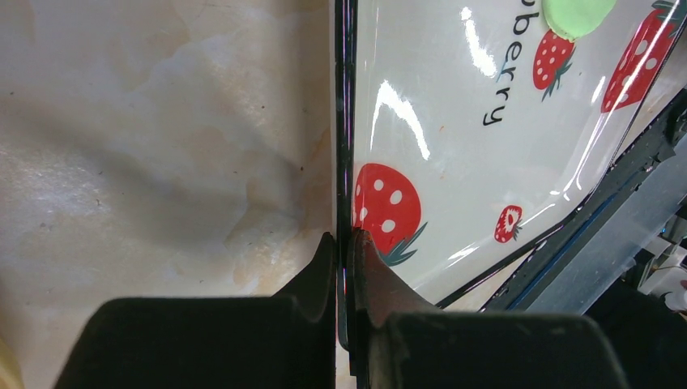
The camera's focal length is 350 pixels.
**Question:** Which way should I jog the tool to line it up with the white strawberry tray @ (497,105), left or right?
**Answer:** Right, judging by the image.

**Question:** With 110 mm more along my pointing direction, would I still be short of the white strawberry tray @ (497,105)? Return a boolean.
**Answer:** False

